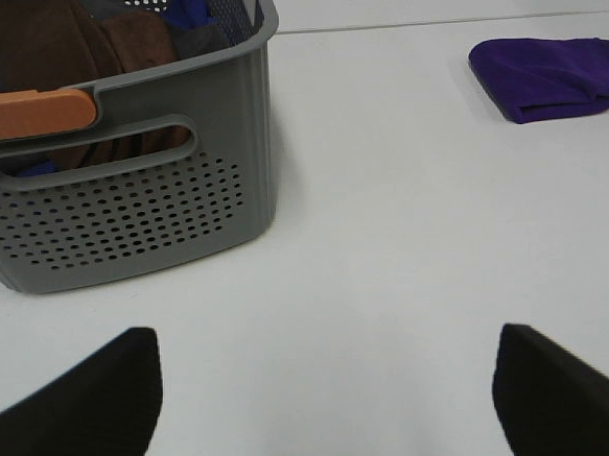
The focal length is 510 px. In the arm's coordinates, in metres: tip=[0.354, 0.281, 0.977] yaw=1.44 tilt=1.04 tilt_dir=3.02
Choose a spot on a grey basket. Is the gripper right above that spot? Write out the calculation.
Grey basket: pixel (94, 224)
Where the gripper would land: below the image
Offset right in the image ~ -0.162 m
Offset up in the image ~ 0.178 m
Image right, in the arm's axes = (cos(yaw), sin(yaw)) = (cos(1.44), sin(1.44)) = (0.130, 0.991)
Image up, in the arm's axes = (-sin(yaw), cos(yaw)) = (-0.991, 0.130)
Move = offset right * image right + offset up * image up = -0.162 * (0.130, 0.991) + 0.178 * (-0.991, 0.130) = (-0.197, -0.137) m
Goal = tip + move = (0.354, 0.281) + (-0.197, -0.137) = (0.157, 0.144) m
Length of the move = sqrt((-0.197)**2 + (-0.137)**2) = 0.240 m
Lined up (within 0.02 m)? 0.240 >= 0.02, so no
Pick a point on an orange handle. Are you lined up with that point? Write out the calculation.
Orange handle: pixel (27, 114)
Where the gripper would land: below the image
Offset right in the image ~ -0.158 m
Offset up in the image ~ 0.170 m
Image right, in the arm's axes = (cos(yaw), sin(yaw)) = (cos(1.44), sin(1.44)) = (0.130, 0.991)
Image up, in the arm's axes = (-sin(yaw), cos(yaw)) = (-0.991, 0.130)
Move = offset right * image right + offset up * image up = -0.158 * (0.130, 0.991) + 0.170 * (-0.991, 0.130) = (-0.189, -0.134) m
Goal = tip + move = (0.354, 0.281) + (-0.189, -0.134) = (0.165, 0.147) m
Length of the move = sqrt((-0.189)**2 + (-0.134)**2) = 0.232 m
Lined up (within 0.02 m)? 0.232 >= 0.02, so no
